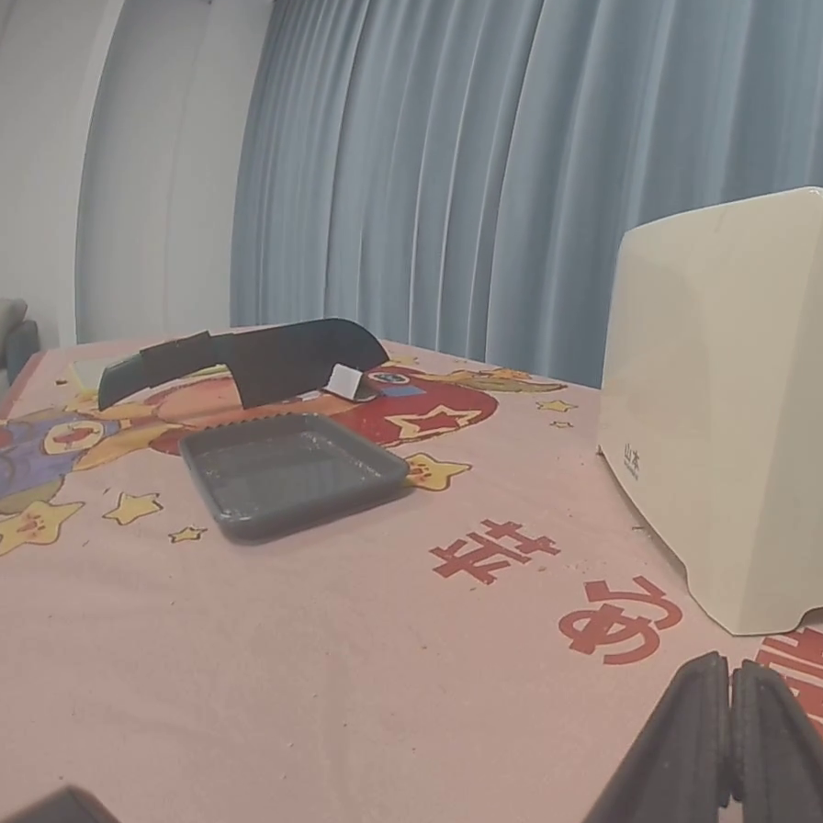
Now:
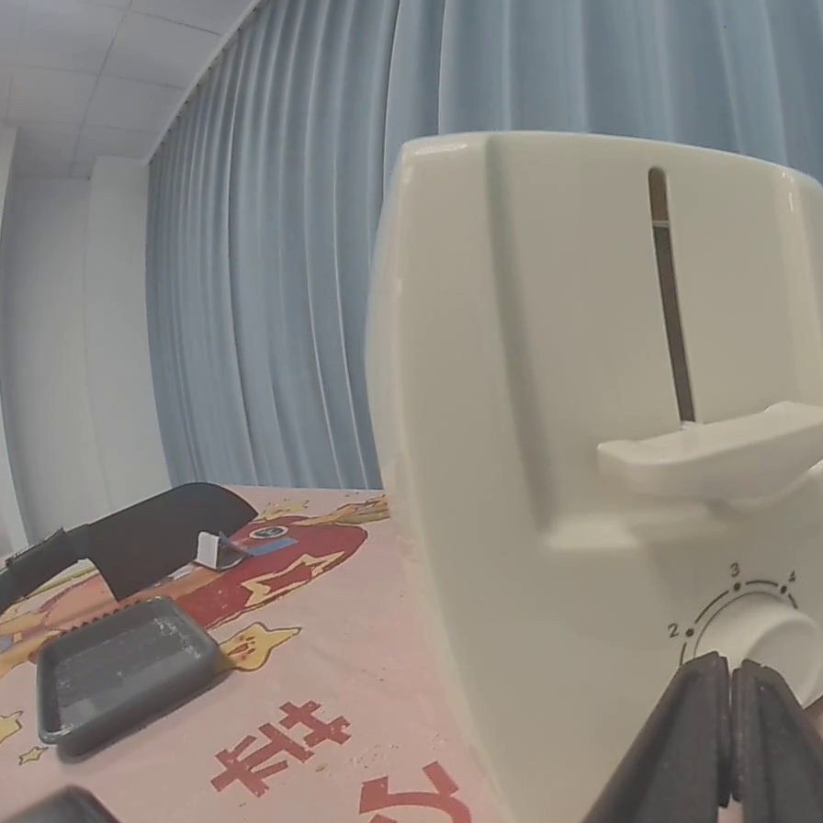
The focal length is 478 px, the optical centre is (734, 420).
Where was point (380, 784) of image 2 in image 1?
[600, 585]
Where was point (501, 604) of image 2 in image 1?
[805, 465]
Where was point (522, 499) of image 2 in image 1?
out of view
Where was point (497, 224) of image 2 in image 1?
out of view
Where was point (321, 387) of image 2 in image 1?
[413, 251]
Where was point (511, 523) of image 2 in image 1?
out of view
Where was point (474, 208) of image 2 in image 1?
out of view
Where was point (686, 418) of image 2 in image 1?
out of view
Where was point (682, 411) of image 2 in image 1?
out of view
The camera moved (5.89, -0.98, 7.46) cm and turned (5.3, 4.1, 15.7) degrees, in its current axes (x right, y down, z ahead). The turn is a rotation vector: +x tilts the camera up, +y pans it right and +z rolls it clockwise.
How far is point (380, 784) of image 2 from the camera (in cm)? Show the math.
Same point in image 1: (600, 585)
Lens distortion: too large to triangulate
Depth by eye ≈ 9.7 cm
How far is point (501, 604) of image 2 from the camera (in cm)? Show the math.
Same point in image 1: (805, 465)
Lens distortion: too large to triangulate
Depth by eye ≈ 7.8 cm
